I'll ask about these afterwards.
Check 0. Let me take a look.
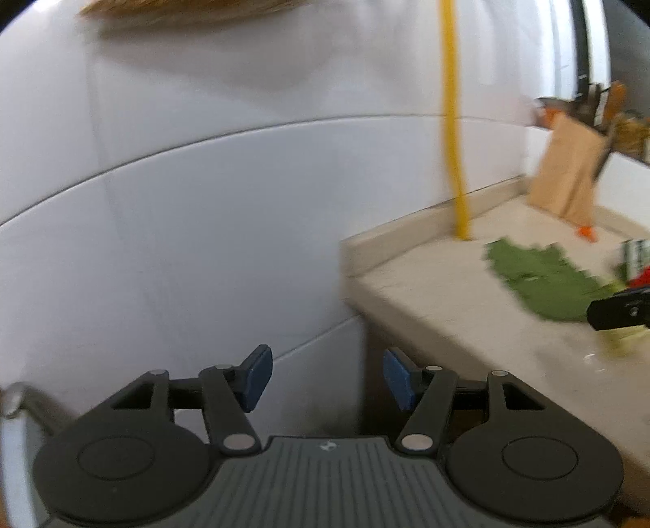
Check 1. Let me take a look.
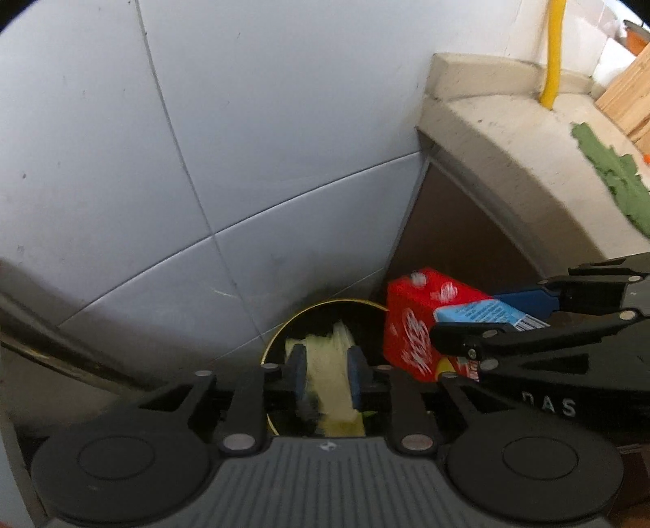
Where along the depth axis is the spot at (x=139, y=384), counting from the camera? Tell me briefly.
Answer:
Roughly 0.300 m.
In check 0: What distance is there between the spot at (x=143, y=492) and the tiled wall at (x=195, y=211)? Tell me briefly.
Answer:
About 0.208 m, straight-line.
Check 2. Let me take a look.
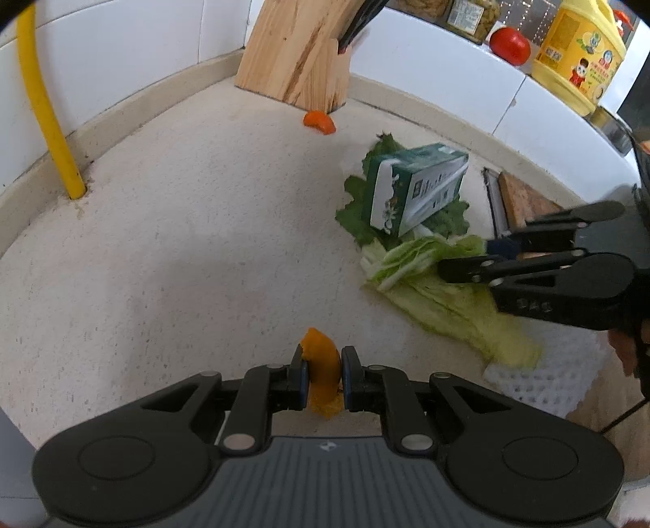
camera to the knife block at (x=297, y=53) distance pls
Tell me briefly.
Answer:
0.302 m or so.
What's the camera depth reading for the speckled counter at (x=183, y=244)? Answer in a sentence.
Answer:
Its depth is about 0.205 m.
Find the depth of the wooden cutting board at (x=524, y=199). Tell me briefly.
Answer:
Approximately 0.337 m.
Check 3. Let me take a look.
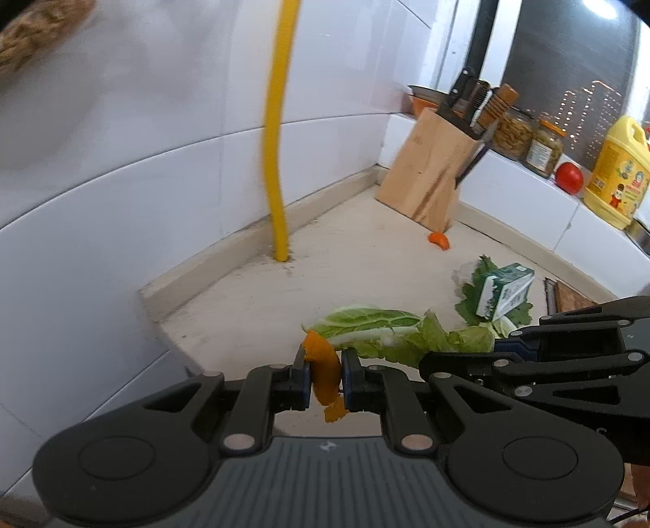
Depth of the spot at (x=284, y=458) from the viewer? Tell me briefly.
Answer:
0.053 m.
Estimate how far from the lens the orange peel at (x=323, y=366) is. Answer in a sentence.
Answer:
That's 0.132 m.
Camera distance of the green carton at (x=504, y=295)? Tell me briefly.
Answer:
Roughly 0.343 m.
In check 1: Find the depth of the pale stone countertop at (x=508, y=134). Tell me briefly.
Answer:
Close to 0.194 m.
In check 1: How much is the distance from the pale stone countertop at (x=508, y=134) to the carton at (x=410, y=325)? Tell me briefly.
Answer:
Estimated: 0.178 m.
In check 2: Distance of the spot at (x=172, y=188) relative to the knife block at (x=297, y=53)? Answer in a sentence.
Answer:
My estimate is 0.239 m.
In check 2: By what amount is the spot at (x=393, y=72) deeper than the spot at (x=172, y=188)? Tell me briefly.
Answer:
0.152 m.
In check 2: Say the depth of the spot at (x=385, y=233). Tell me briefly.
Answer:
Looks like 0.239 m.
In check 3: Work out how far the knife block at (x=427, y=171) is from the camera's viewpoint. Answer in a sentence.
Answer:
That's 0.500 m.
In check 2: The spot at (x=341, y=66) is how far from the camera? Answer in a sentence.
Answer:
It's 0.332 m away.
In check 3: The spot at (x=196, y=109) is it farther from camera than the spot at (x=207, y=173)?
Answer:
No.
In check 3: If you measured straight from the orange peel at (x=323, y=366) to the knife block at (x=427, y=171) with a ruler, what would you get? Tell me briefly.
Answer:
roughly 0.473 m
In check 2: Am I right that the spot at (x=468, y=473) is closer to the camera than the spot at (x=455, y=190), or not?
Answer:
Yes.
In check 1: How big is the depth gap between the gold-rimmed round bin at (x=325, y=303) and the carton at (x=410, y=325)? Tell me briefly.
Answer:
Close to 0.239 m.
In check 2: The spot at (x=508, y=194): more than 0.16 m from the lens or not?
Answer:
Yes.
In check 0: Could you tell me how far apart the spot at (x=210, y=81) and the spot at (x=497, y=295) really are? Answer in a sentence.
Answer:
It comes to 0.330 m.
